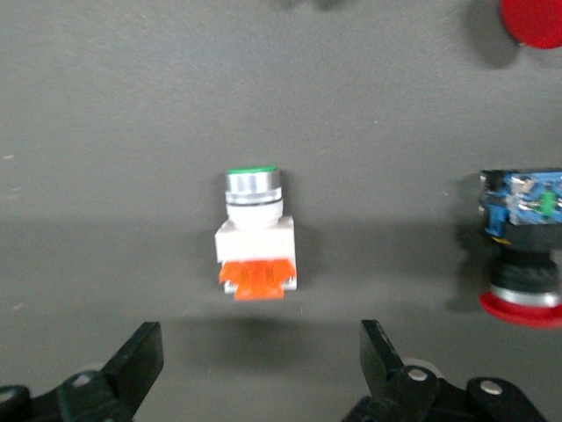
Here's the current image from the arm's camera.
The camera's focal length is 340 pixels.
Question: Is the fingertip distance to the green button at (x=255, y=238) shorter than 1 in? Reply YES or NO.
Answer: NO

